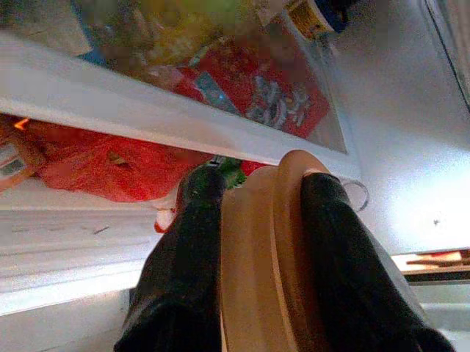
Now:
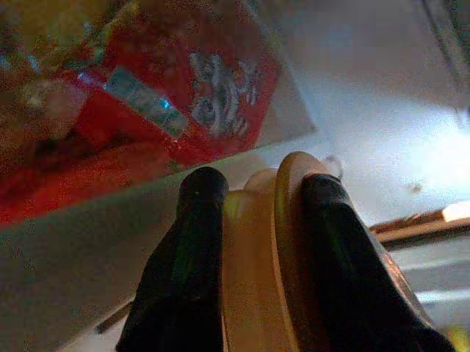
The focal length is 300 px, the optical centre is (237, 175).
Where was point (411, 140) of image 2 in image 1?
[431, 175]
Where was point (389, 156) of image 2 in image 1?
[411, 188]
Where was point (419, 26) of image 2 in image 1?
[445, 80]
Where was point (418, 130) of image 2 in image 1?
[438, 167]
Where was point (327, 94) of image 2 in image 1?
[362, 128]
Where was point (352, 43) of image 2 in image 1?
[388, 90]
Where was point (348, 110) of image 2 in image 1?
[378, 143]
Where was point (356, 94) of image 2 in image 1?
[386, 131]
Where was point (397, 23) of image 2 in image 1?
[426, 77]
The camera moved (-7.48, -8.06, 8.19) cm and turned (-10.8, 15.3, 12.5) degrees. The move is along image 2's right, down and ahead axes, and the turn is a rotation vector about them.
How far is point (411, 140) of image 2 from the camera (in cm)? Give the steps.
Match in image 1: (431, 175)
Lens distortion: small
Without the rotation = (431, 175) rotated by (10.8, -15.3, -12.5) degrees = (326, 91)
Parallax in x = 326 - 411 = -85 px
Pixels from centre = 326 - 237 = 89 px
Depth = (focal length × move right - pixels from centre × move ahead) / parallax = (300 × (-7.48) - 89 × 8.19) / (-85) = (-2244 - 728.91) / (-85) = -2972.91 / (-85) = 35.0 cm
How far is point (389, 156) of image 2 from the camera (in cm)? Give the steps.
Match in image 1: (411, 188)
Lens distortion: small
Without the rotation = (411, 188) rotated by (10.8, -15.3, -12.5) degrees = (312, 106)
Parallax in x = 312 - 389 = -77 px
Pixels from centre = 312 - 237 = 75 px
Depth = (focal length × move right - pixels from centre × move ahead) / parallax = (300 × (-7.48) - 75 × 8.19) / (-77) = (-2244 - 614.25) / (-77) = -2858.25 / (-77) = 37.1 cm
